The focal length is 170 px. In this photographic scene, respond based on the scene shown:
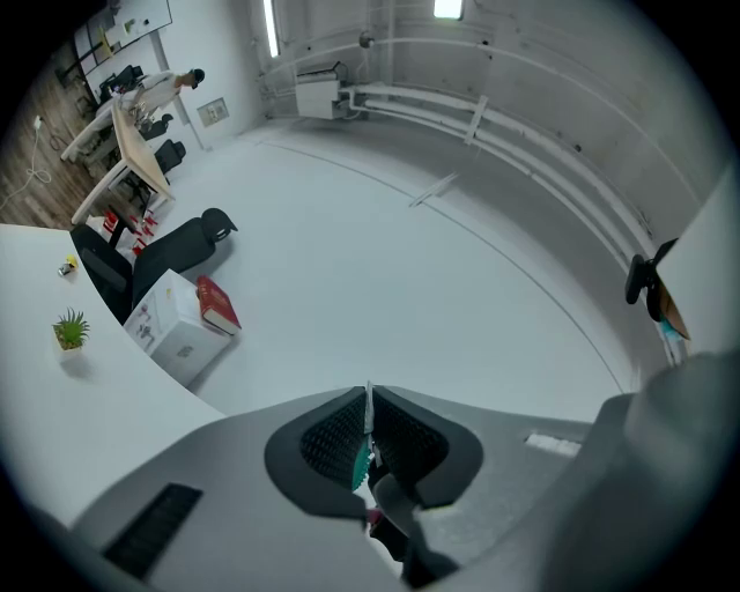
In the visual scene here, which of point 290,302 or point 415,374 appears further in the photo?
point 290,302

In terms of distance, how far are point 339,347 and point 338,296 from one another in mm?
217

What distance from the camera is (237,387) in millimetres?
567

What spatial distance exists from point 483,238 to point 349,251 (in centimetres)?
78.5

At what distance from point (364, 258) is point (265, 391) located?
71.7cm

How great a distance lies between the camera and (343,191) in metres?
1.087

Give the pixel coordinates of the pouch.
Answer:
(360, 460)

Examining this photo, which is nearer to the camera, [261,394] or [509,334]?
[261,394]

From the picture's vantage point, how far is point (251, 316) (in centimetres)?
70.3

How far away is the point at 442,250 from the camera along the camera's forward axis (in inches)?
33.65

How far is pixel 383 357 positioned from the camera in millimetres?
634

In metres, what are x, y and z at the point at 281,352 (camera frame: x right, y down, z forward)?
(-0.342, 0.219, 0.640)

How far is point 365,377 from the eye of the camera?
60.4cm

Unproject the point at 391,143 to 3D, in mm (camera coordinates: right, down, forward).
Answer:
(268, -1733, 1596)

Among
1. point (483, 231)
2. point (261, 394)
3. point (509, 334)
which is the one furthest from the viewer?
point (483, 231)

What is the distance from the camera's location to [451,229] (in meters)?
0.926

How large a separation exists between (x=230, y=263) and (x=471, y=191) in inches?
71.04

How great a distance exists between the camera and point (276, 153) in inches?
60.11
